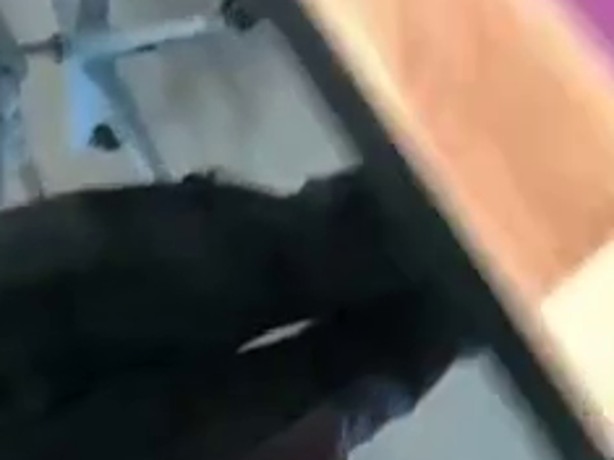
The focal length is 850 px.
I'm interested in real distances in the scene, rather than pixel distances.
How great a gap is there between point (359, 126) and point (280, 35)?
0.135 feet

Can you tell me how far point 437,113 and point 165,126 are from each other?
5.275 feet

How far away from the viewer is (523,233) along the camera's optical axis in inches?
7.79

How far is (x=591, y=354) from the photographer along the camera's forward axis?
0.617 feet

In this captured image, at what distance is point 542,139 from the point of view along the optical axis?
0.623ft

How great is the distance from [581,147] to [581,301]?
0.035 meters

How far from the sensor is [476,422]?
114.9 cm

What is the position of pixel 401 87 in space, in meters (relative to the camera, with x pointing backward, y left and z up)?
(-0.222, -0.025, 0.036)

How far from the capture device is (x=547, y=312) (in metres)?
0.197

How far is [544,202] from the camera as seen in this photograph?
191 mm

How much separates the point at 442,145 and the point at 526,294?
0.043m

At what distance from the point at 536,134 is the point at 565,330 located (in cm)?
4.6

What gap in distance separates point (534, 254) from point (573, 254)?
0.011 metres

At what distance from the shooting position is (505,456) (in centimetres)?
112.0

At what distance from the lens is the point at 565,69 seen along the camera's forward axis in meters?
0.182

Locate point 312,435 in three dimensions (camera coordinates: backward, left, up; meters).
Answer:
(-0.093, -0.001, -0.023)

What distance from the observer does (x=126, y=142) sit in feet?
5.880

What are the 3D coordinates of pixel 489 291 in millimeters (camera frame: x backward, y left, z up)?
(-212, -47, -16)
